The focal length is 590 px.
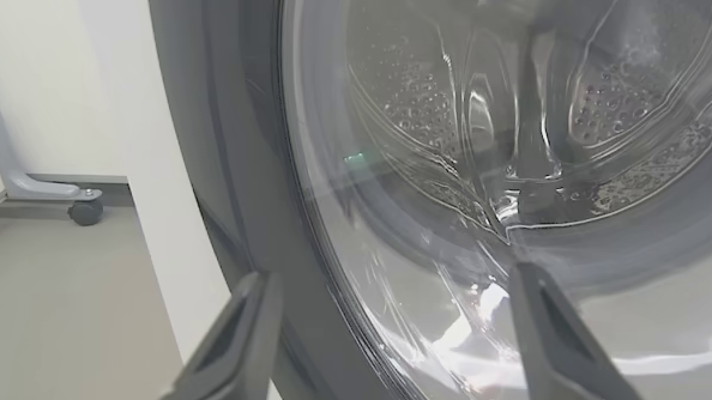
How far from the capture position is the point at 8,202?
1.175 metres

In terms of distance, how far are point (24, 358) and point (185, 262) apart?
1.644 ft

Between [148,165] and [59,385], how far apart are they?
493 mm

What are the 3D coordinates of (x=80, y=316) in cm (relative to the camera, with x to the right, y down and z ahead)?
(-40.1, 17.1, 87.9)

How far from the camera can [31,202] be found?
1.171 metres

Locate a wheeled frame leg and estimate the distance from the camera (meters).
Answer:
(77, 207), 1.112 meters

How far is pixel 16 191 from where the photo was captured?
1.156 meters

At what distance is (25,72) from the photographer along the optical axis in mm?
1057

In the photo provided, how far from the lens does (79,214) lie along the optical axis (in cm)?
112.4

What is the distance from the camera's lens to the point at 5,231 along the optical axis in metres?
1.109

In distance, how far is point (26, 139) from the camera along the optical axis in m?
1.128

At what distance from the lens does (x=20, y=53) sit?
1042 millimetres

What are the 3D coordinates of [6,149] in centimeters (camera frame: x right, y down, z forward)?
(-65.0, -9.5, 113.0)
